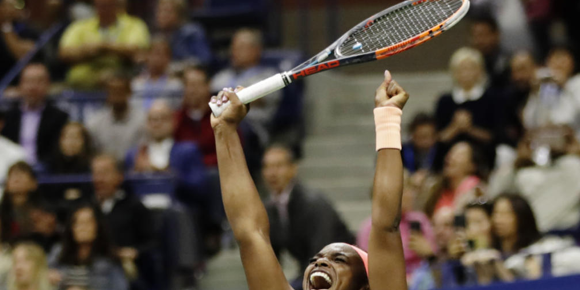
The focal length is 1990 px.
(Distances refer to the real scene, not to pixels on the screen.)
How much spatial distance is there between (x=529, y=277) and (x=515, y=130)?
437 cm

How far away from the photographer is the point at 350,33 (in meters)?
6.77

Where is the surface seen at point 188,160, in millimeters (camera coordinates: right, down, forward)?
(-727, 109, 14258)

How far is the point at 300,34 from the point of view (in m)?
19.5

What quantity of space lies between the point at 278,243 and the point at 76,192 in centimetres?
231

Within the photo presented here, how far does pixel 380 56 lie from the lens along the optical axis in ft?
20.5

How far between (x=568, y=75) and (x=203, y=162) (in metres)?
2.79

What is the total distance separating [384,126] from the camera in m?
5.68

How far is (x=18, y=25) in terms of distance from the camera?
19078 millimetres

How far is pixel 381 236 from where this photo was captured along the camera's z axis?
5562mm

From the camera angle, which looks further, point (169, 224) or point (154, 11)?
point (154, 11)

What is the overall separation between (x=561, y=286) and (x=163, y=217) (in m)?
4.34

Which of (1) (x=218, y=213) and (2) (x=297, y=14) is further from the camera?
(2) (x=297, y=14)

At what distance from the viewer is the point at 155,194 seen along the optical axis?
557 inches

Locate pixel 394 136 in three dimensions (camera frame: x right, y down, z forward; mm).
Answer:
(297, -25, 5660)

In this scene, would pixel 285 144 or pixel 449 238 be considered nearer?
pixel 449 238

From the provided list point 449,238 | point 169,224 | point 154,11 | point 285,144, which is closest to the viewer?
point 449,238

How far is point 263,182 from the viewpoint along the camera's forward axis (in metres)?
15.8

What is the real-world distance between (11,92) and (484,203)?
6.84 metres

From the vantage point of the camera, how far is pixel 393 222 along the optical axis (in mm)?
5566

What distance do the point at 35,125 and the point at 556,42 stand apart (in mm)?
4337

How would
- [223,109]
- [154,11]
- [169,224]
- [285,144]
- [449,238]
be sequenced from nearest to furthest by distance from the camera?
1. [223,109]
2. [449,238]
3. [169,224]
4. [285,144]
5. [154,11]

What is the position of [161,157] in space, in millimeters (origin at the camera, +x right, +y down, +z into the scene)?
(-947, 96, 14734)
